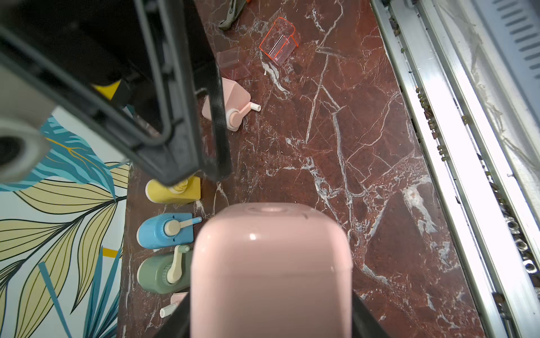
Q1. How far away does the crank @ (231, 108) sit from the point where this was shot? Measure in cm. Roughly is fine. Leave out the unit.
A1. 35

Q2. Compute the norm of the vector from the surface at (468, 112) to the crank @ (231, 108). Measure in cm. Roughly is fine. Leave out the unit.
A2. 33

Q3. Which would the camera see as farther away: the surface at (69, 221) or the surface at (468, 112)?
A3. surface at (69, 221)

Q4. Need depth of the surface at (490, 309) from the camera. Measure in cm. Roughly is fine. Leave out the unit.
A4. 18

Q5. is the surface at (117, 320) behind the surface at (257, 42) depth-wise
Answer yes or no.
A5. Yes.

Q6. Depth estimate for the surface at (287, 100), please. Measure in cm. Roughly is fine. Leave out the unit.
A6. 34

